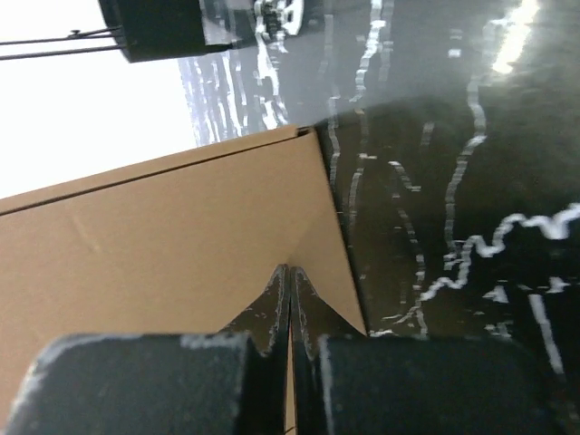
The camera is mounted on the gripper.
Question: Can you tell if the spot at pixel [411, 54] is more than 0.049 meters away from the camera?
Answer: yes

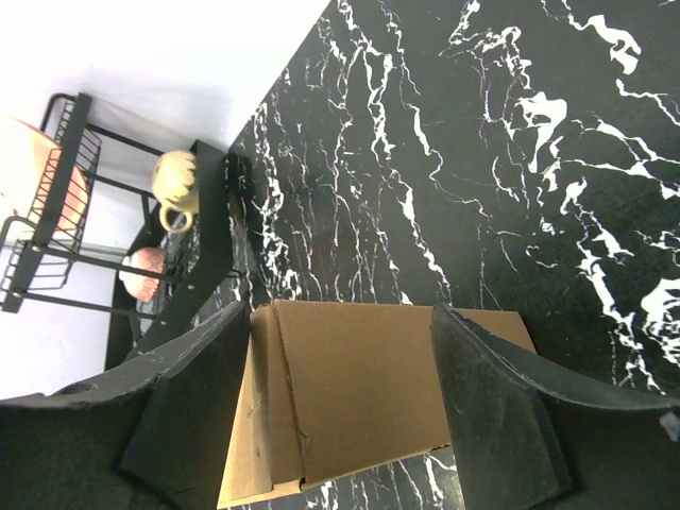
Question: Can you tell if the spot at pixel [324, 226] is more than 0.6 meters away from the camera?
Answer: no

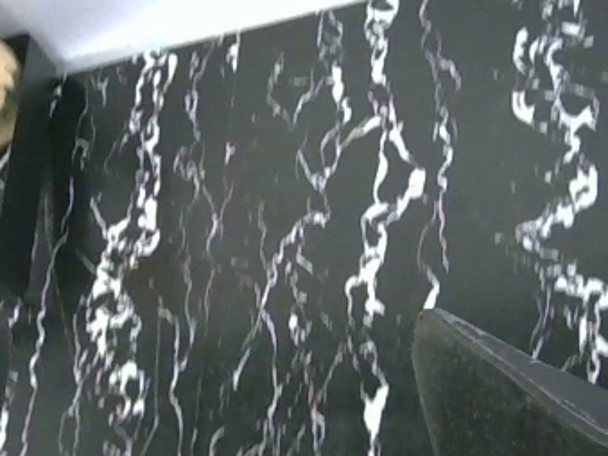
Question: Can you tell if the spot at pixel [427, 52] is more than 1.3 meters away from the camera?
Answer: no

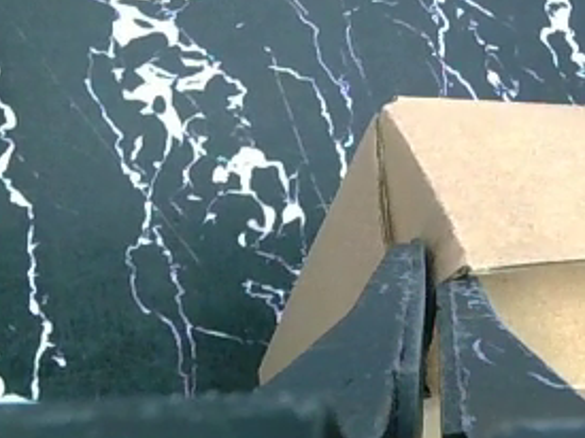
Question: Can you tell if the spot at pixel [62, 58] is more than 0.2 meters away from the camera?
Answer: yes

